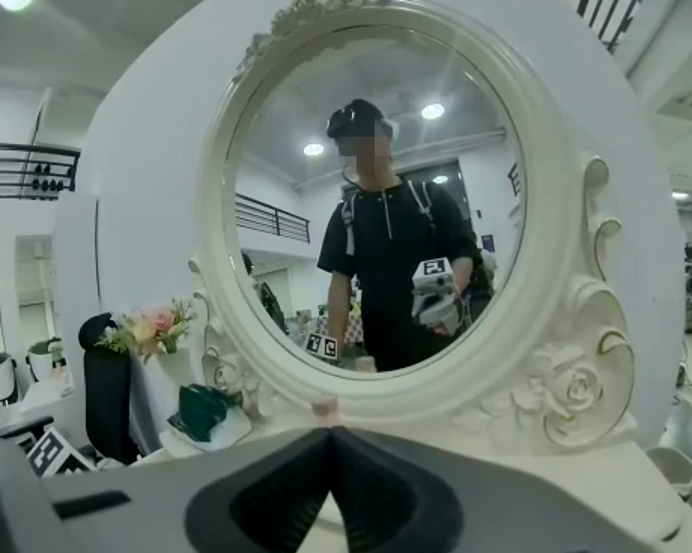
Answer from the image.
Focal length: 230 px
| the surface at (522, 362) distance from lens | 0.192 m |
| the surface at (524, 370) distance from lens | 0.192 m |
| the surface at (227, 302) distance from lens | 0.343 m |
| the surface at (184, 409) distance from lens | 0.289 m |
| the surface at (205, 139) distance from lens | 0.367 m |
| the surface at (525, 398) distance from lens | 0.189 m |
